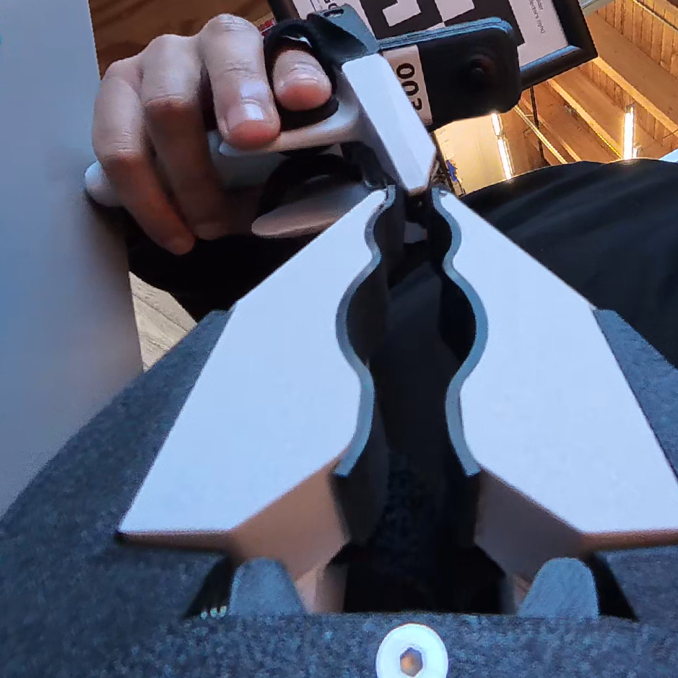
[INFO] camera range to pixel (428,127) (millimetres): 283
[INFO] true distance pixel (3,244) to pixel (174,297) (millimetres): 169
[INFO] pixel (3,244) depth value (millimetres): 186
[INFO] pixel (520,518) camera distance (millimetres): 69
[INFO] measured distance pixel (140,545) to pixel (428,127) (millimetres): 258
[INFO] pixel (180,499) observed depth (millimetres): 74
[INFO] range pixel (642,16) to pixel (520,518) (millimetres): 5378
